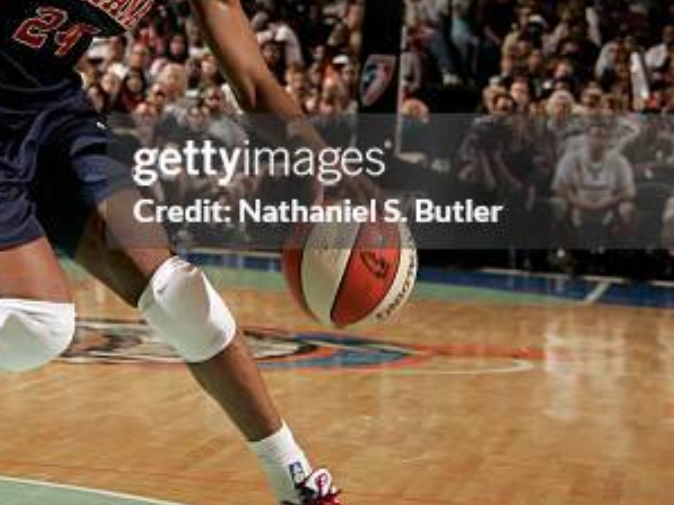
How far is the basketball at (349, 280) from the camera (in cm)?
510.5
